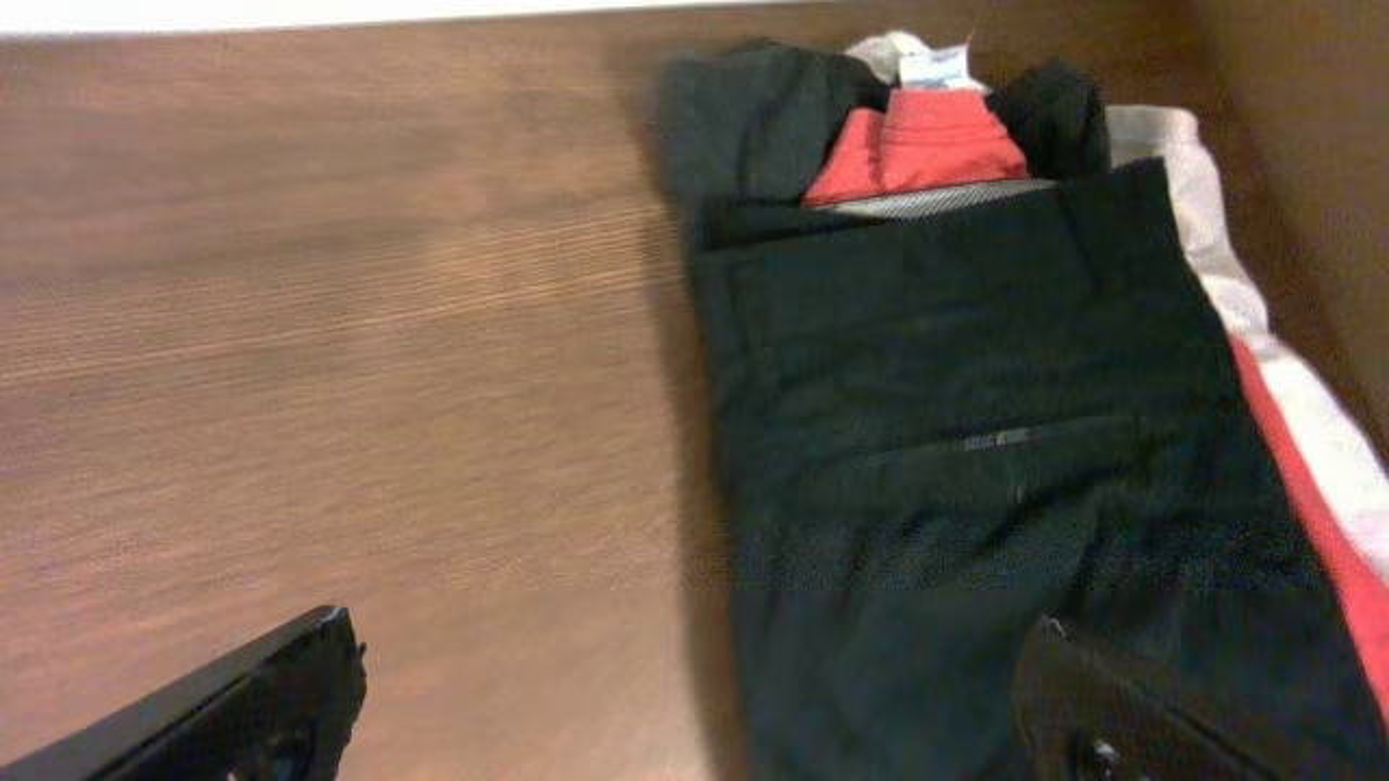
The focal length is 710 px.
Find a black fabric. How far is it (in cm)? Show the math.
Pixel: (995, 467)
Endpoints: (733, 533), (1274, 467)
Size in pixels = sqrt((1274 - 733)^2 + (533 - 467)^2) = 545 px
Physical size ≈ 22.0 cm
Depth = focal length * physical size / size in pixels = 710 * 22.0 / 545 = 28.7 cm
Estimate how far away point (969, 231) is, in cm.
30.7
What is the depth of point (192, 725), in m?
0.063
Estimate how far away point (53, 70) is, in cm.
28.2
